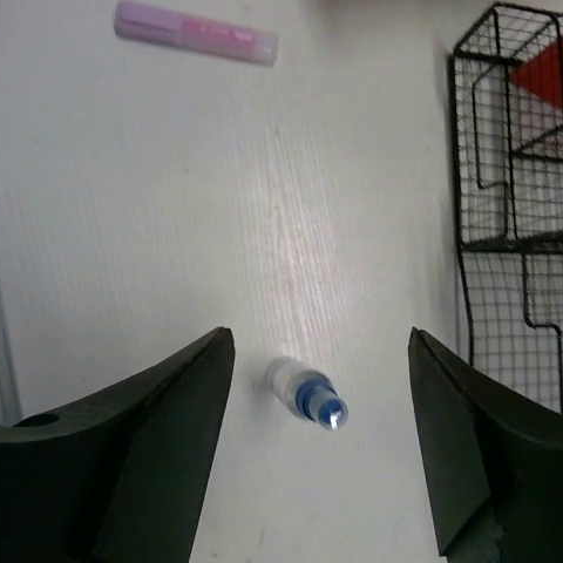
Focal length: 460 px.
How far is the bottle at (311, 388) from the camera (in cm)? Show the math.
Real size: about 3.0 cm
Opposite edges: (290, 410), (324, 375)
Apparent size = sqrt((324 - 290)^2 + (410 - 375)^2) = 49 px
Distance = focal length * real size / apparent size = 460 * 3.0 / 49 = 28.2 cm
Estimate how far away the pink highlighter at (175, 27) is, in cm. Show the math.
Real size: about 11.7 cm
Opposite edges: (116, 16), (277, 48)
Apparent size = sqrt((277 - 116)^2 + (48 - 16)^2) = 164 px
Distance = focal length * real size / apparent size = 460 * 11.7 / 164 = 32.8 cm
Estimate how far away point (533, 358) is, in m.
0.429
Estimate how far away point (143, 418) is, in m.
0.083
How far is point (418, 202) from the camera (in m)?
0.404
